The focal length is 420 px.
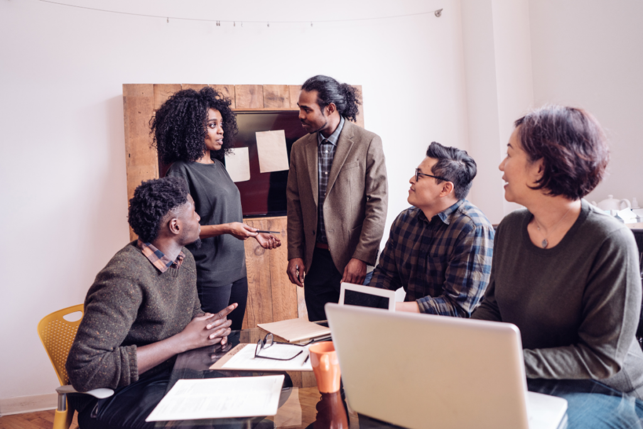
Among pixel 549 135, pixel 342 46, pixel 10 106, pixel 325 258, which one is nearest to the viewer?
pixel 549 135

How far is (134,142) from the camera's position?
8.84ft

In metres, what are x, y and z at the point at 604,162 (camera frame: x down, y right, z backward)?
(-0.13, 0.69, -1.04)

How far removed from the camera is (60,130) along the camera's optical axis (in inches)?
105

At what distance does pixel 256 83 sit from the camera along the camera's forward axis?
3018 mm

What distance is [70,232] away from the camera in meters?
2.70

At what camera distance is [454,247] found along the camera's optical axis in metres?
1.53

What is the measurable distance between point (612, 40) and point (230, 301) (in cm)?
266

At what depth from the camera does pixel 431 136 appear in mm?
3373

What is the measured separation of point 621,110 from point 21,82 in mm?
3645

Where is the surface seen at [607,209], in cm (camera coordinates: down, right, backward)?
(-3, 161, -238)

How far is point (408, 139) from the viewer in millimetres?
3314

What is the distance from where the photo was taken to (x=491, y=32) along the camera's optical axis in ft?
10.1

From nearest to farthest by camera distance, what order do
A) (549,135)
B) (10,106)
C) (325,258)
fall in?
(549,135) → (325,258) → (10,106)

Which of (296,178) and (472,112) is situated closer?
(296,178)

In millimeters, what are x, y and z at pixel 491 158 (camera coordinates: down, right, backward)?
(-421, 1284, -3195)

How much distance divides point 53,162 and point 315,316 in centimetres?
194

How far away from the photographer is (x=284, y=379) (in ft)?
3.44

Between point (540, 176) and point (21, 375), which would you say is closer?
point (540, 176)

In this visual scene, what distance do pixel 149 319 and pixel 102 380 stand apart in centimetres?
23

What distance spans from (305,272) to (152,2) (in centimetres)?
214

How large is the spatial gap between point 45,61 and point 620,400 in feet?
10.6

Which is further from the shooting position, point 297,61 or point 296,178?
point 297,61
